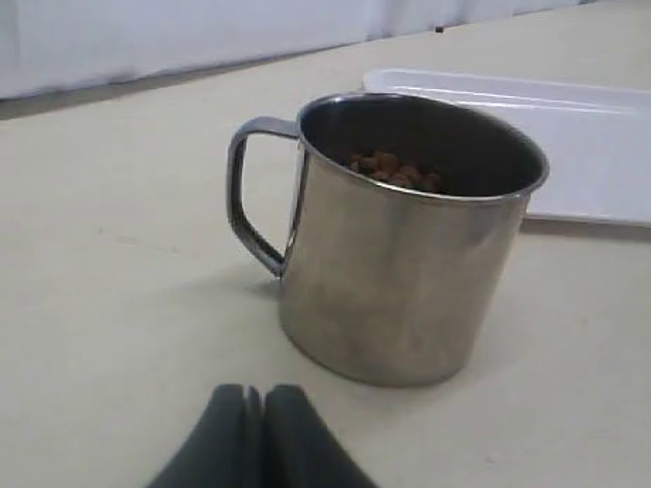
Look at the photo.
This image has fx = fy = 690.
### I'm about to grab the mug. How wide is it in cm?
10.2 cm, roughly.

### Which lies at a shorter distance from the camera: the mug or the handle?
The mug is closer to the camera.

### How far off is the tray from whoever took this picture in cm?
Roughly 43.3 cm from the viewpoint.

